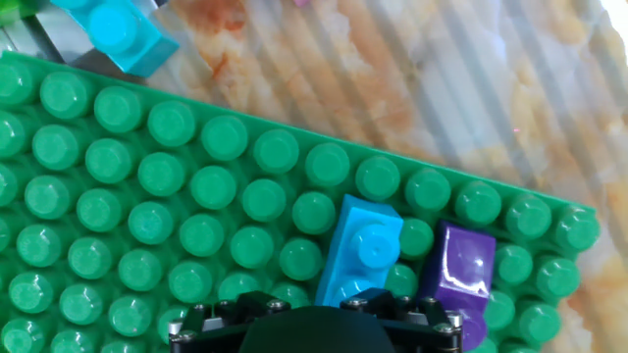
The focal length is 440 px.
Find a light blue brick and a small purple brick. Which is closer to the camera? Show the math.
Light blue brick: at (358, 249), depth ≈ 23.6 cm
Small purple brick: at (462, 267), depth ≈ 26.2 cm
Comparison: 23.6 < 26.2
Closer to the camera: light blue brick
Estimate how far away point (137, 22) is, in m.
0.242
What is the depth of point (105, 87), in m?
0.263
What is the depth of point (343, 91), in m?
0.299
